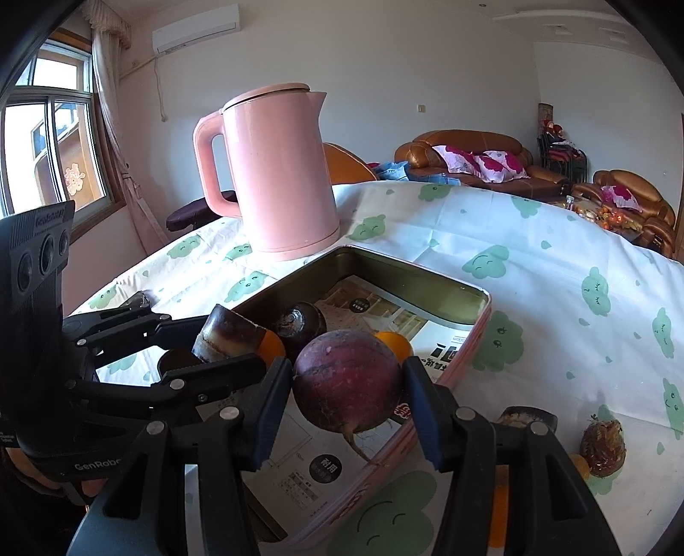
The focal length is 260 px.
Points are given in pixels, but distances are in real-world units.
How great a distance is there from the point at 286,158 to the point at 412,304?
22.0cm

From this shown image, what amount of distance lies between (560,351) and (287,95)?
0.378 meters

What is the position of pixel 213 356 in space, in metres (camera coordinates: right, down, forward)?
(-0.072, 0.034, 0.128)

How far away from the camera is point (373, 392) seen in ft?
0.321

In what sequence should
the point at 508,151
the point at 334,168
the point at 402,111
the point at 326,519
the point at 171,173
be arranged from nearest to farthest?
the point at 326,519, the point at 334,168, the point at 171,173, the point at 402,111, the point at 508,151

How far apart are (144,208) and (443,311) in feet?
7.829

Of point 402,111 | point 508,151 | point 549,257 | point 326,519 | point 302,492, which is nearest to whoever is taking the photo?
point 326,519

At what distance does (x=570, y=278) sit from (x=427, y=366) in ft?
0.718

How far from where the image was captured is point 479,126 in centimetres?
244.5

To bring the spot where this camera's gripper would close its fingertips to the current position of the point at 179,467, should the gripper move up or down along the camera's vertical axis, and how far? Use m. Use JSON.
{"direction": "down", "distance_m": 0.020}

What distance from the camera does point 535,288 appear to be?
8.77 inches

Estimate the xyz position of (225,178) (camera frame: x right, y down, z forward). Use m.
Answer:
(-1.062, -1.032, 1.997)

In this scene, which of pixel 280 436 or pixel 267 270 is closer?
pixel 280 436

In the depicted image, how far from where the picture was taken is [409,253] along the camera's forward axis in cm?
31.1

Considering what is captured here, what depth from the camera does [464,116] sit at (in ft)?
7.695

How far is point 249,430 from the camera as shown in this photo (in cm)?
7.1

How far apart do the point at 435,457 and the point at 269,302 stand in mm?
174

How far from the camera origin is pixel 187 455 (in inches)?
2.38

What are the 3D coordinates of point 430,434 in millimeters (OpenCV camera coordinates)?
(28, 46, 74)

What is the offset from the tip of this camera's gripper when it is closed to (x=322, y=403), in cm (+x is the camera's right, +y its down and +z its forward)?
(-1.0, 0.7, -3.1)

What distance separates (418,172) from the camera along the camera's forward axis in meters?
1.958

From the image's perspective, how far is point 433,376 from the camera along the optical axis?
0.541 feet

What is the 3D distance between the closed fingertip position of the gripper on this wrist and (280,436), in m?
0.070

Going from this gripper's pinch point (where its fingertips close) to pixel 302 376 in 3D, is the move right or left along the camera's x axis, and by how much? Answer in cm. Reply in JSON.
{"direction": "left", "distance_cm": 1.9}

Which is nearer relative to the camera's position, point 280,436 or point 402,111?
point 280,436

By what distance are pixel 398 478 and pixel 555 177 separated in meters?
3.552

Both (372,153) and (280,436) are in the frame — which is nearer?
(280,436)
